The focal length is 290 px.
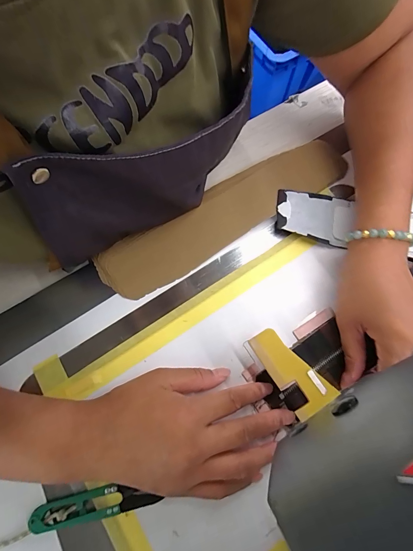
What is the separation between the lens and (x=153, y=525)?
23.6 cm

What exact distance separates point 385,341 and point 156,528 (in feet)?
0.773

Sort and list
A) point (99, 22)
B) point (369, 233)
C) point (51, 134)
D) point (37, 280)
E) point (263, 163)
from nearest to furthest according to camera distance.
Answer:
point (99, 22)
point (51, 134)
point (369, 233)
point (37, 280)
point (263, 163)

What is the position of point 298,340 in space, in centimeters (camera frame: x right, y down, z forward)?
(8.9, 6.3, 28.1)

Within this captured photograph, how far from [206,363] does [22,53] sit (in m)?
0.252

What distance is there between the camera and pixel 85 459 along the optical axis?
20.9cm

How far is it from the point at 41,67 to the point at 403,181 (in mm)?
296

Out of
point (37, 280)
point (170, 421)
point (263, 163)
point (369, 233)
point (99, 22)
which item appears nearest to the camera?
point (99, 22)

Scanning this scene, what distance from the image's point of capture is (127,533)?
234mm

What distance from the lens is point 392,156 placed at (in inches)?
10.45

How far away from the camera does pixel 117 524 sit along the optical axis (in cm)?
23.5

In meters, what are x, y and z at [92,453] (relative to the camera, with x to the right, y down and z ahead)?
(-0.082, 0.129, 0.209)

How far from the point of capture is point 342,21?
243 millimetres

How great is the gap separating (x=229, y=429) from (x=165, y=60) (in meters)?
0.273

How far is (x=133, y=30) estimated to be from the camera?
183 mm

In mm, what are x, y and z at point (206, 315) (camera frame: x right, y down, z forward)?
(0, 40, 288)

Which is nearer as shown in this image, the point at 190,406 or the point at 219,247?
the point at 190,406

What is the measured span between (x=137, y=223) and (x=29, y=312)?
159 mm

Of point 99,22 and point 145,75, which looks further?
point 145,75

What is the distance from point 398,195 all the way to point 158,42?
0.769ft

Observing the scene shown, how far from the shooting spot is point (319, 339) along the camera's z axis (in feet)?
0.914

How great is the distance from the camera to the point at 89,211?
0.223 m

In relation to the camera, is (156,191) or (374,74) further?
(374,74)
